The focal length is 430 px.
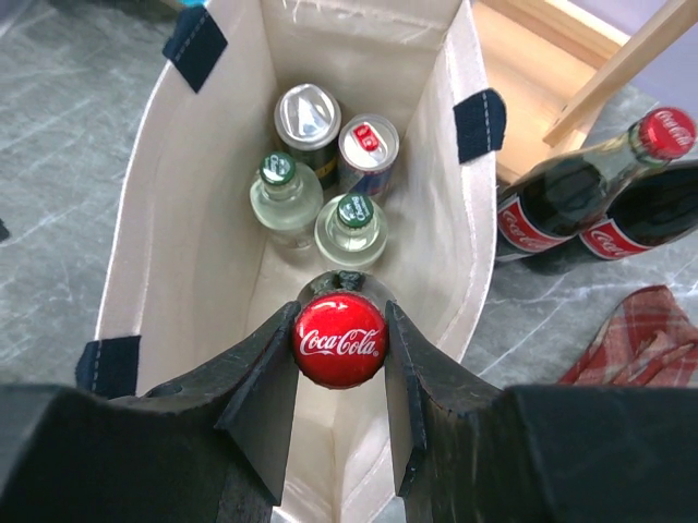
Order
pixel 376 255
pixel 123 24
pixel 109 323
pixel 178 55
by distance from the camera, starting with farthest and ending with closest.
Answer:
pixel 123 24 → pixel 376 255 → pixel 178 55 → pixel 109 323

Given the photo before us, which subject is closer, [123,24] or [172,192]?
[172,192]

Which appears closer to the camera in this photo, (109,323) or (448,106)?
(109,323)

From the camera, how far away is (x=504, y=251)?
1.282 ft

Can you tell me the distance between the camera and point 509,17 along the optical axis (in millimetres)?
538

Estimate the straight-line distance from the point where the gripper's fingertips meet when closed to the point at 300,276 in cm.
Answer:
33.2

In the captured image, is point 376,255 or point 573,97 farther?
point 573,97

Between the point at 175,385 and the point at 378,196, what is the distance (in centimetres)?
37.8

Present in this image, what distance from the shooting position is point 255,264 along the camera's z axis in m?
0.458

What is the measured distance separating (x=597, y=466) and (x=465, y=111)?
0.250 meters

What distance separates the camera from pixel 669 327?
1.535 ft

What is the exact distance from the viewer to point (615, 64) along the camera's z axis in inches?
14.91

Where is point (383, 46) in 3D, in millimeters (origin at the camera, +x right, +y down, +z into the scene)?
(18, -151, 303)

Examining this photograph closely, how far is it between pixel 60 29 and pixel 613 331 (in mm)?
735

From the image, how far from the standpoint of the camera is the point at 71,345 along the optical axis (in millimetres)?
451

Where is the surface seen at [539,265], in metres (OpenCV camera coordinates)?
(0.199, 0.007, 0.467)

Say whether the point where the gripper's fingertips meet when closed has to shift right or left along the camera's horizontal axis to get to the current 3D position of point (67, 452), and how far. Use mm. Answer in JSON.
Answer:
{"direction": "left", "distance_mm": 16}

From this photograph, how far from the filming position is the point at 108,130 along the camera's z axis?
494 millimetres

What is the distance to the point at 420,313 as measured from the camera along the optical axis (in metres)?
0.323

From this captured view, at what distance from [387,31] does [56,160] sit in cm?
41.8

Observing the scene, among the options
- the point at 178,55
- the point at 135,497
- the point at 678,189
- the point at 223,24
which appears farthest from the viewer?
the point at 678,189

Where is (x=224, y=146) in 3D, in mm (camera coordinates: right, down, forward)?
(-100, -84, 320)

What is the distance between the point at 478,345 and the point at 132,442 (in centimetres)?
47.4

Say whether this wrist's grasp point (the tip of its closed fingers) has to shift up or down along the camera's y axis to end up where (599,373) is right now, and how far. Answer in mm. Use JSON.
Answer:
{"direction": "down", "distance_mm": 102}

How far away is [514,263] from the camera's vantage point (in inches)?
19.33

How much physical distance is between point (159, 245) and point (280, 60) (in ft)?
0.597

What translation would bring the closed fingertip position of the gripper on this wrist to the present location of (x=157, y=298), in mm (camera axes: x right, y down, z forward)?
(-110, 4, 97)
